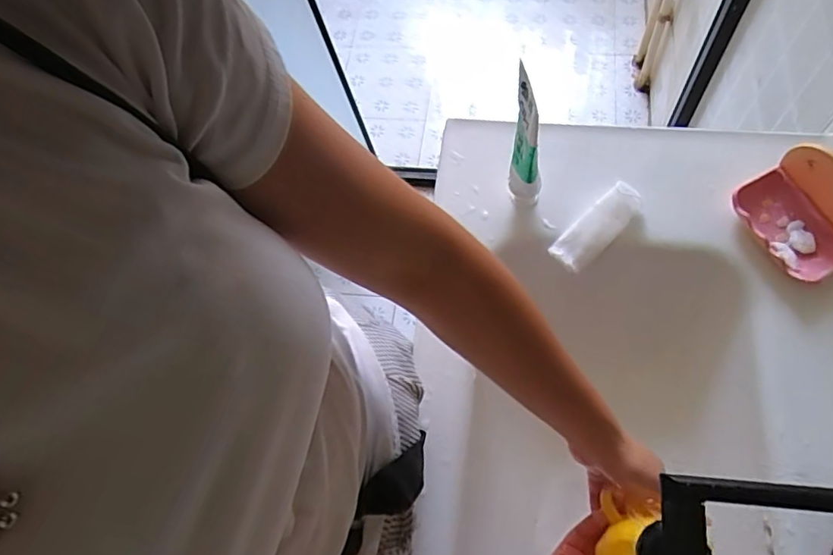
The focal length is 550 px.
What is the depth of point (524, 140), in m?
0.521
